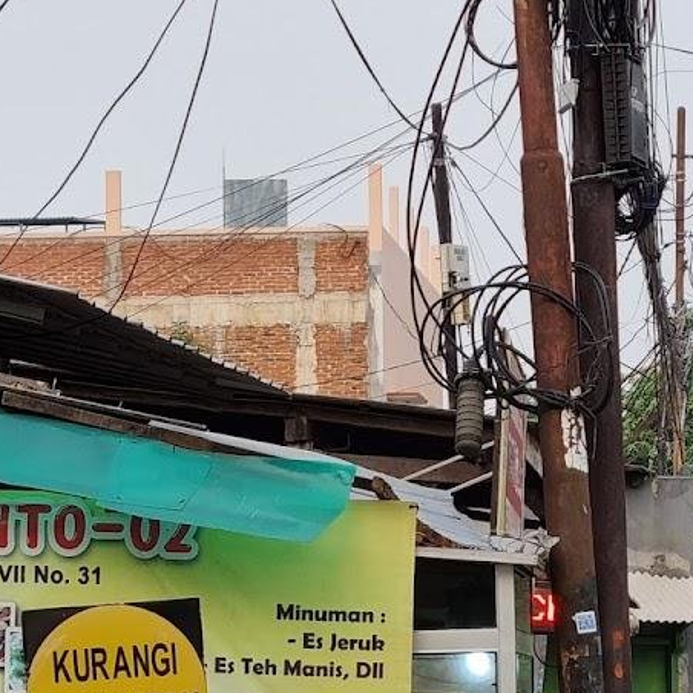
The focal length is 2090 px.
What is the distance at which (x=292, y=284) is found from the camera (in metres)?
41.4

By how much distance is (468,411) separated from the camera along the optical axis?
10456 millimetres

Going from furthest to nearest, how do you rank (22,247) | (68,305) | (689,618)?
(22,247) → (689,618) → (68,305)

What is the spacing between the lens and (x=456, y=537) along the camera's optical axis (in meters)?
10.6

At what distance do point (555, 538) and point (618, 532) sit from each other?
4.24 feet

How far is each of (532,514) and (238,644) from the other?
6.98 metres

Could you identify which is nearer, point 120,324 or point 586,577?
point 586,577

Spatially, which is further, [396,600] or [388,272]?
[388,272]

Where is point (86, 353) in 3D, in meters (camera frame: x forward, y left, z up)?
(13.86, 1.72, -0.05)

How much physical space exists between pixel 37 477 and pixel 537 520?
7.38 m

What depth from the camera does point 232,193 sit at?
4567 cm

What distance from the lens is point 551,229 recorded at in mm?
10360

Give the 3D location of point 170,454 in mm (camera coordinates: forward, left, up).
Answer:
(10202, 854, -526)

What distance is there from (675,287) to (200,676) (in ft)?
76.9

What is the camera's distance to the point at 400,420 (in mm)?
15030

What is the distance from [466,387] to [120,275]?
3240 centimetres

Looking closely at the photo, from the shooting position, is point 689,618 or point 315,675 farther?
point 689,618

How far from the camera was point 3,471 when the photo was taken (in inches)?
403

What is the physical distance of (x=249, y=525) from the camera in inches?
391

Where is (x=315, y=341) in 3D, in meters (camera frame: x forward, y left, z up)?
(41.20, 0.62, 0.11)

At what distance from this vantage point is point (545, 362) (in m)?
10.3

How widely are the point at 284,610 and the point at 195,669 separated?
2.71 m

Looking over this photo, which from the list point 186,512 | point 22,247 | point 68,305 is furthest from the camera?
point 22,247
